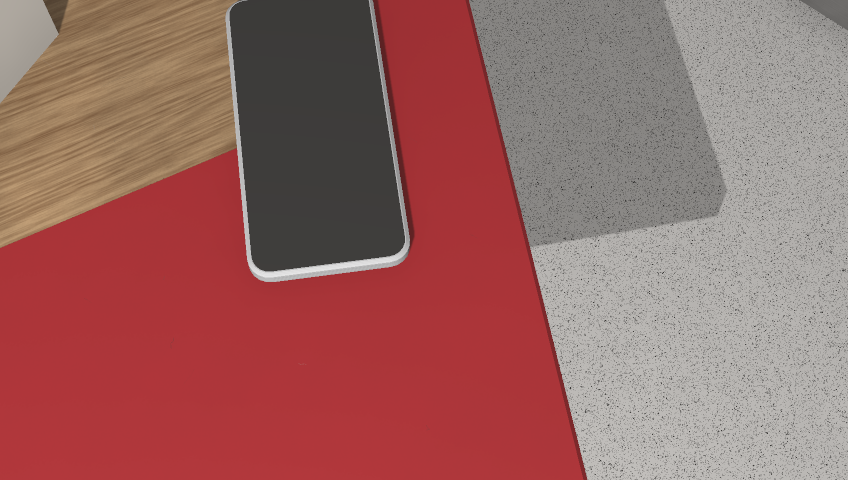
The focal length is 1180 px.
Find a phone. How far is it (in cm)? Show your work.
Pixel: (314, 139)
Edges: (237, 142), (392, 128)
Size in pixels = √((392 − 237)² + (142 − 128)²) = 156 px
Physical size ≈ 6.8 cm
Depth = focal length × physical size ÷ size in pixels = 1180 × 6.8 ÷ 156 = 51.4 cm
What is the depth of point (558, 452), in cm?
46.4
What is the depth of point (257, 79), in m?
0.525
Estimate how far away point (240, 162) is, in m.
0.508
